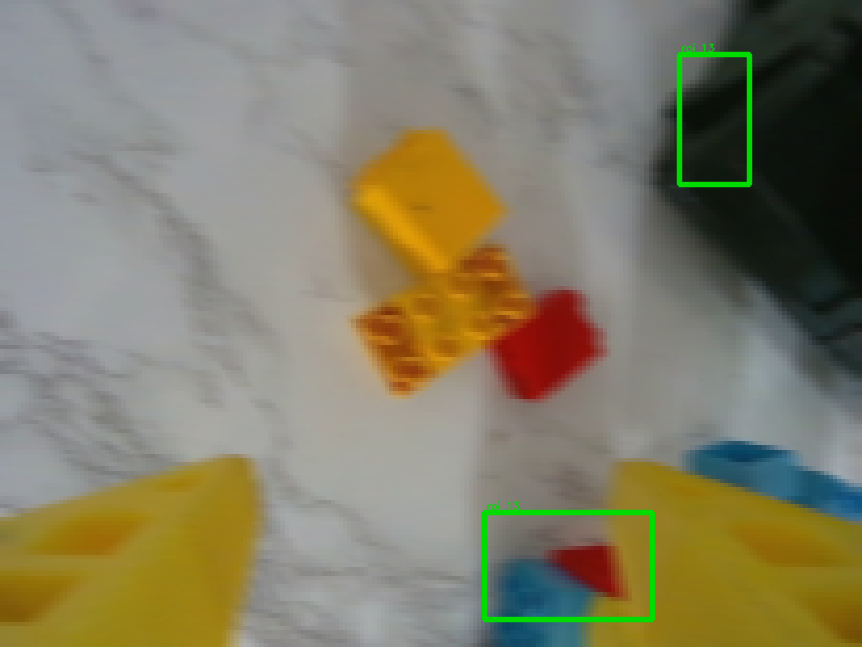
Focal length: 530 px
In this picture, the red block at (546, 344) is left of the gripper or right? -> right
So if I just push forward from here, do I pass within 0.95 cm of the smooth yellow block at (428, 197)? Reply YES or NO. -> NO
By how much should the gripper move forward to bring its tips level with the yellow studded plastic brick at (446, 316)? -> 9.7 cm
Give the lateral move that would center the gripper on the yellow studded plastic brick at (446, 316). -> 0.3 cm to the right
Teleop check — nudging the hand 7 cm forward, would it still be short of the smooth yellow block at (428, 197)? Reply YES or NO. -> YES
